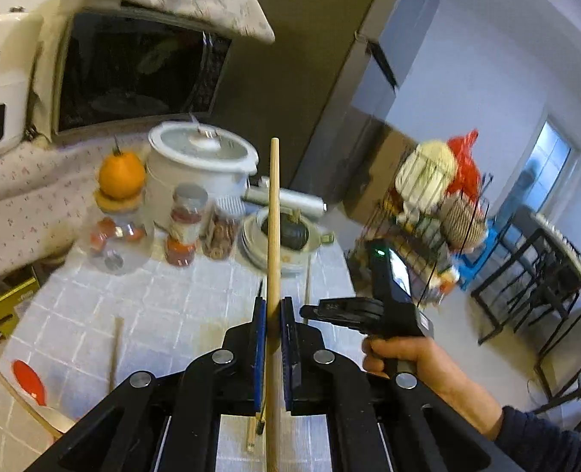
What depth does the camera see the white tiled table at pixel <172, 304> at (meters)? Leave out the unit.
0.394

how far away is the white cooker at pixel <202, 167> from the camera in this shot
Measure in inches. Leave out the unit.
16.5

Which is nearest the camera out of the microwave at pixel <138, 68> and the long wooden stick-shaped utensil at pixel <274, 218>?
long wooden stick-shaped utensil

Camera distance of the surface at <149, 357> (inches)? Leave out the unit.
12.0

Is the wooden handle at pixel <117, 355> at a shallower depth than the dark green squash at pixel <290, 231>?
Yes.

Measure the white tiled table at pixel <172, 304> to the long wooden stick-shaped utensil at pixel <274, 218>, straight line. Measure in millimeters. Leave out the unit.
328

